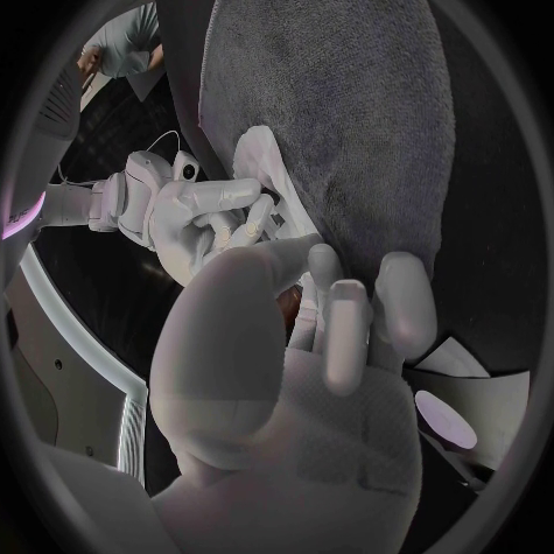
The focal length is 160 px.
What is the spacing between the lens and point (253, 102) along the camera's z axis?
0.091 metres

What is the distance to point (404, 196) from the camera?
5.2cm

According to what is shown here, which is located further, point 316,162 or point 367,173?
point 316,162

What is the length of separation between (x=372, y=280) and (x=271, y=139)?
0.111 m

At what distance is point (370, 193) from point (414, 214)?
0.024 meters

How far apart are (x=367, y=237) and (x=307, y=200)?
0.051 metres

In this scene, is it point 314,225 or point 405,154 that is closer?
point 405,154

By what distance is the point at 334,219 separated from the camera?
0.103m

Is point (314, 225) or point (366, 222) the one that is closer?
point (366, 222)

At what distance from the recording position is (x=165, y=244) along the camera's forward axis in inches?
5.54

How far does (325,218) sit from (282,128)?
59 mm

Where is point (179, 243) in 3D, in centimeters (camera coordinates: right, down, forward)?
(-9.9, -2.8, 14.2)

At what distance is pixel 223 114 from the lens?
135 millimetres

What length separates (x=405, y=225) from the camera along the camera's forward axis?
59 millimetres

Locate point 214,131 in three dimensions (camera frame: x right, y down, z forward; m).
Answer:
(-0.090, -0.167, 0.181)

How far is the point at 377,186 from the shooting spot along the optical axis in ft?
0.202

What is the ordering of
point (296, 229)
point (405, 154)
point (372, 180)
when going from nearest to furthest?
point (405, 154), point (372, 180), point (296, 229)

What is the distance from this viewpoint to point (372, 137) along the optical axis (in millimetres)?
49

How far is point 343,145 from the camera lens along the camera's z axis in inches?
2.51

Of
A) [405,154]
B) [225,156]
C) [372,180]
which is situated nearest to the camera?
[405,154]

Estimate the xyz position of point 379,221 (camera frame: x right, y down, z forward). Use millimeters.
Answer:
(54, -24, 72)

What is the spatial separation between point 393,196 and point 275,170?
0.093 meters

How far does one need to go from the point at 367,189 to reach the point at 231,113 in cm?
14.1
